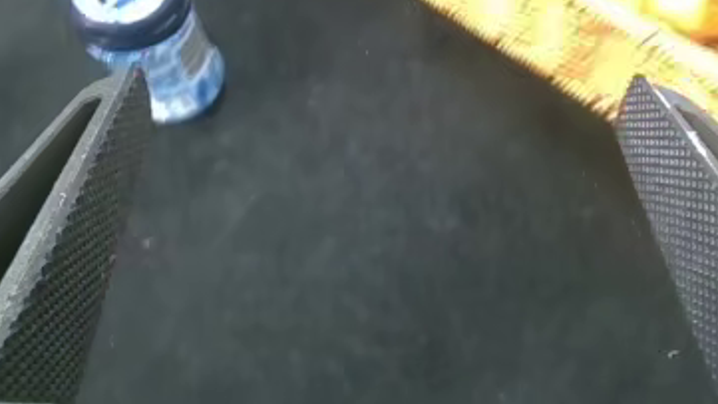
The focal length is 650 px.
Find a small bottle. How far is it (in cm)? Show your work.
Pixel: (138, 26)
Endpoints: (98, 59), (192, 9)
Apparent span = √((192 - 98)² + (59 - 9)²) = 106 px
True span ≈ 4.4 cm
Distance from the camera = focal length · true span / apparent span = 650 · 4.4 / 106 = 27.0 cm
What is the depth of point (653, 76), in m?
0.262
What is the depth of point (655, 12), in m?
0.296
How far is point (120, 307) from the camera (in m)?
0.285
